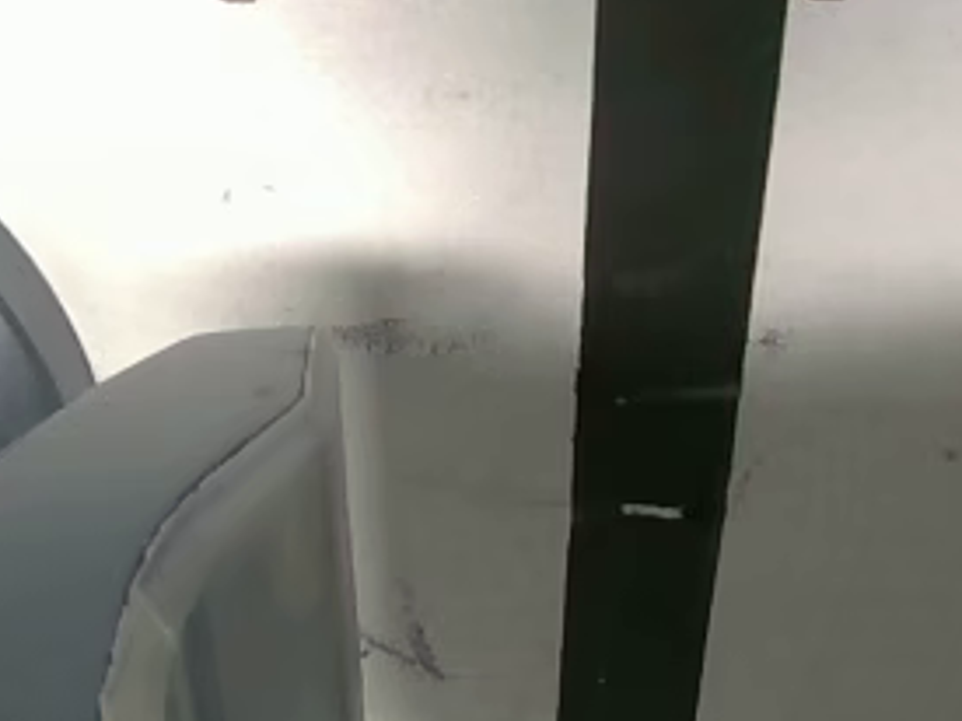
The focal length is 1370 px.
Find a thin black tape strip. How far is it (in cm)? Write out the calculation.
Position in the image: (666, 327)
Endpoints: (584, 343), (743, 362)
Span in pixels = √((743 − 584)² + (362 − 343)²) = 160 px
Physical span ≈ 2.0 cm
Distance from the camera = focal length × physical span ÷ span in pixels = 1370 × 2.0 ÷ 160 = 17.1 cm
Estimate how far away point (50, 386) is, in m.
0.178
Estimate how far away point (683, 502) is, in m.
0.181
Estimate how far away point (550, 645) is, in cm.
19.8
